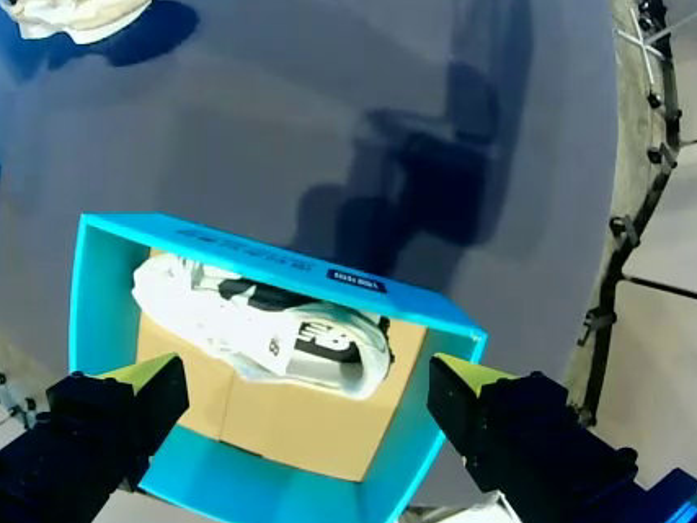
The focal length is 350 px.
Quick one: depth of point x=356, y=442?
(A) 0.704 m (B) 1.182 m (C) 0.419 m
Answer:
(C)
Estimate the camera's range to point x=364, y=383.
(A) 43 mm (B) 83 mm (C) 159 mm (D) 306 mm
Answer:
(D)
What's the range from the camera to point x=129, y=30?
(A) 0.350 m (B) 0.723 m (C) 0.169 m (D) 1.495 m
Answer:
(A)
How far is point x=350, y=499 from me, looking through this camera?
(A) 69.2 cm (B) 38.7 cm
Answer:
(B)
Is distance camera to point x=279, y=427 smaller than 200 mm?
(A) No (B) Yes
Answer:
(A)
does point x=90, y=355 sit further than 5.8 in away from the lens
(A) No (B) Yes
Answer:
(B)
